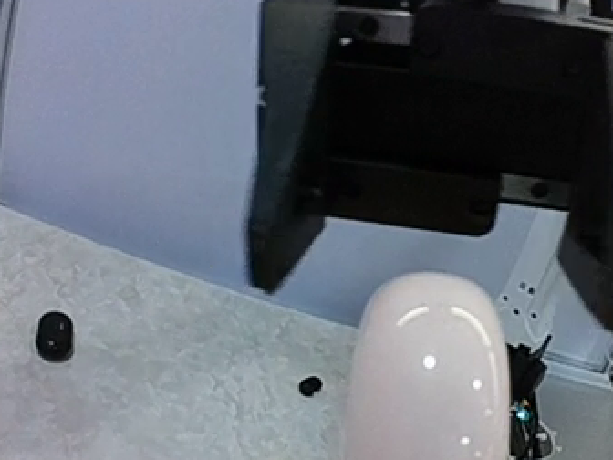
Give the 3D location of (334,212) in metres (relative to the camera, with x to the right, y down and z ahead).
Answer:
(0.009, -0.005, 0.187)

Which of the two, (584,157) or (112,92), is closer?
(584,157)

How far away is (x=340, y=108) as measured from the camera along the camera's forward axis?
18.0cm

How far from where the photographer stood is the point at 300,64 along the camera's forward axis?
136 millimetres

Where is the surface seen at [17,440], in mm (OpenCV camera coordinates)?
(-268, 191, 509)

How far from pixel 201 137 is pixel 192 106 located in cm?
4.4

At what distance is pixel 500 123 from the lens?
0.171m

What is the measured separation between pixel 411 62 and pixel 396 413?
0.382 ft

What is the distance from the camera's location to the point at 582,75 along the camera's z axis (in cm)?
14.9

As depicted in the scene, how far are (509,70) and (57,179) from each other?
34.44 inches

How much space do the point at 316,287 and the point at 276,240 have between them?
774mm

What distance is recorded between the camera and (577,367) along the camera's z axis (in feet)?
2.845

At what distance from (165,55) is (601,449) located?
30.32 inches

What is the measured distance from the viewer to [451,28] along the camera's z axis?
6.03 inches

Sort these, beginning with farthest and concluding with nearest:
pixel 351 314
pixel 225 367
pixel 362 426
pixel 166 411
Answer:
1. pixel 351 314
2. pixel 225 367
3. pixel 166 411
4. pixel 362 426

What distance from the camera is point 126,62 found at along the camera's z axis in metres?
0.823

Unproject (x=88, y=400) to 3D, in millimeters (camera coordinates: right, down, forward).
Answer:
(-220, 169, 583)

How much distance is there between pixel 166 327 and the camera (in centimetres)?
72.8

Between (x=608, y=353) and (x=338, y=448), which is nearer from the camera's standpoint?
(x=338, y=448)

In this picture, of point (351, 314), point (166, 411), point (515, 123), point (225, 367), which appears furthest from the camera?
point (351, 314)

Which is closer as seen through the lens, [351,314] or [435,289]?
[435,289]

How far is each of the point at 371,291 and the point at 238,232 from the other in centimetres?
20.6

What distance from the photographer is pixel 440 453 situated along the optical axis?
0.065 meters
